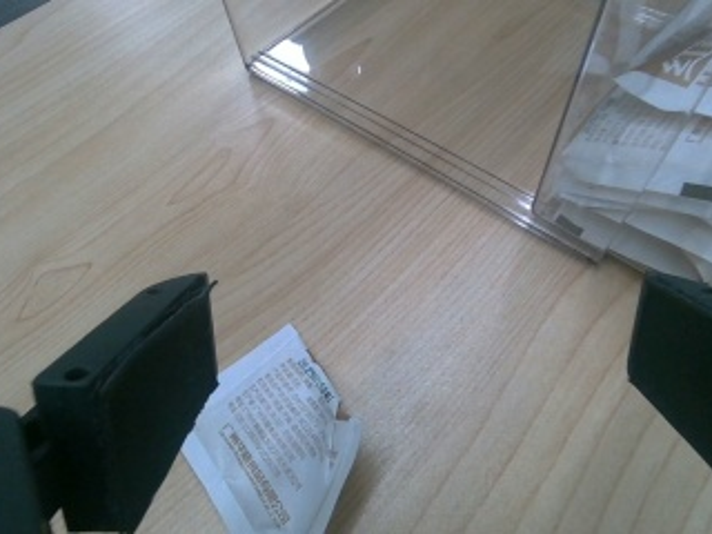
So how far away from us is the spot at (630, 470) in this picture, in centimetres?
Roughly 13.5 centimetres from the viewpoint.

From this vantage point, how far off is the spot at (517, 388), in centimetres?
Maybe 15.1 centimetres.

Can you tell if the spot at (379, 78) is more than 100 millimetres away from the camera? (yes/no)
yes

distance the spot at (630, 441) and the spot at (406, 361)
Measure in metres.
About 0.070 metres.

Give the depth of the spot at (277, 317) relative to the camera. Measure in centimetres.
Maybe 17.1 centimetres.

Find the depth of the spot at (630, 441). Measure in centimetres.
It's roughly 13.9 centimetres from the lens.

